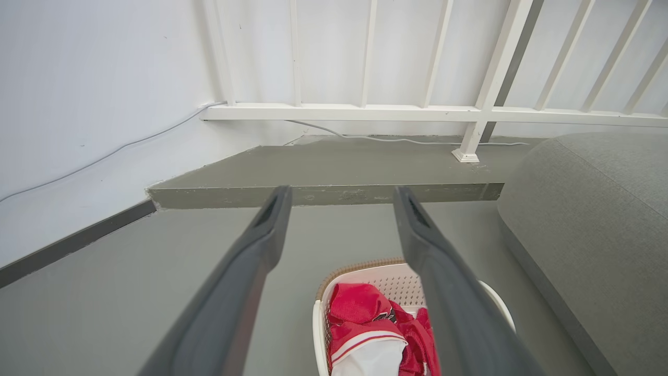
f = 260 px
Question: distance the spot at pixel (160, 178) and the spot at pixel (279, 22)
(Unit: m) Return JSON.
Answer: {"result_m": 0.583}

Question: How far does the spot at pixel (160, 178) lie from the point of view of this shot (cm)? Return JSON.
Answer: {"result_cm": 71.8}

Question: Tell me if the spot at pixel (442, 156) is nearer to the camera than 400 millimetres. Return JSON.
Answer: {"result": false}

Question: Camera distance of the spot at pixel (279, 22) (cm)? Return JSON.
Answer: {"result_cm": 77.4}

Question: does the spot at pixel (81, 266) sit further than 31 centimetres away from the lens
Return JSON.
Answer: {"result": true}

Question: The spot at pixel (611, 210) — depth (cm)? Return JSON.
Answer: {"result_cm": 38.2}

